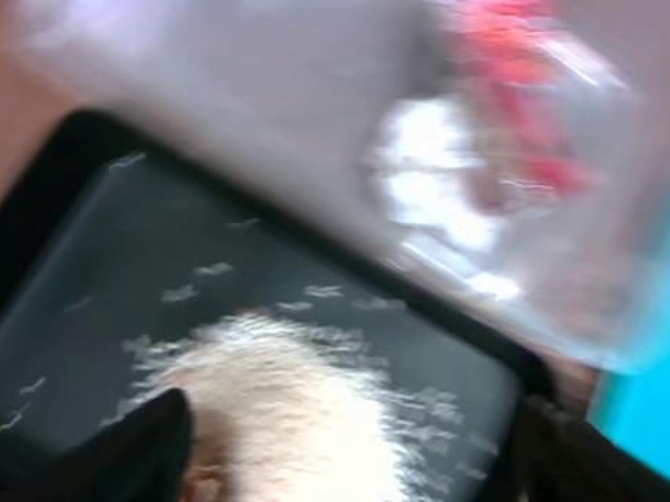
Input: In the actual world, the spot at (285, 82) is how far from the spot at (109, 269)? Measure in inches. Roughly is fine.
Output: Around 5 in.
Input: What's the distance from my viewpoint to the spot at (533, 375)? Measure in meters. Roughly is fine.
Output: Somewhere near 0.24 m.
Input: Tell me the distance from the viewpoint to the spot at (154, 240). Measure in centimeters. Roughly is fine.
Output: 24 cm from the camera.
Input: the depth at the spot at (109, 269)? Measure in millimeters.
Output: I'd estimate 234 mm.
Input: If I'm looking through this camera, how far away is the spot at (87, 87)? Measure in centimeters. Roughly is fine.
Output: It's 25 cm away.
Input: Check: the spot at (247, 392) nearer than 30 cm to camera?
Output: yes
